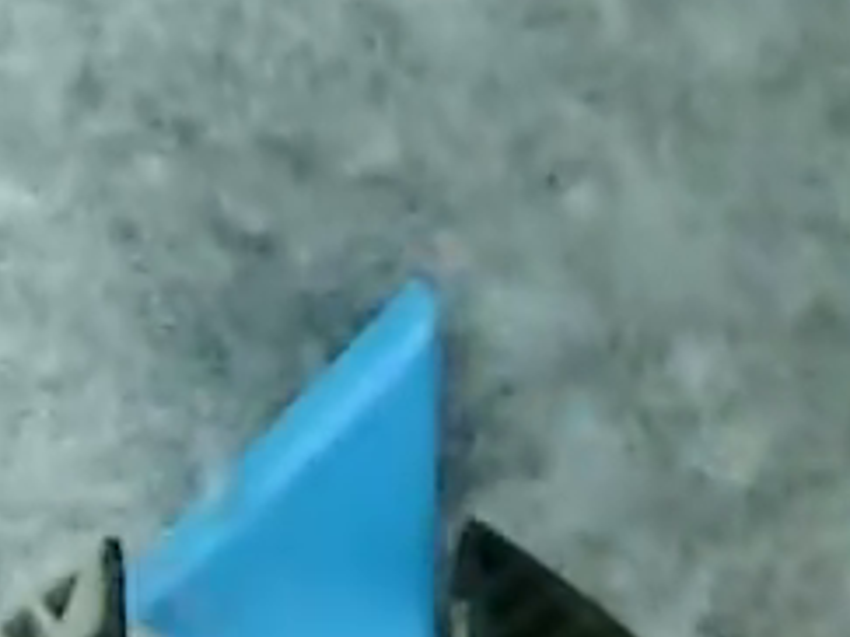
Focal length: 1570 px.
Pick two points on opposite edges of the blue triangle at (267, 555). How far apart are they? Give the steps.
Actual size: about 2.6 cm
Endpoints: (141, 554), (439, 558)
Size in the image = sqrt((439 - 141)^2 + (558 - 554)^2) = 298 px
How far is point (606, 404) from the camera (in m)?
0.133
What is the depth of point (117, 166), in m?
0.125
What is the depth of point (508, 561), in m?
0.121
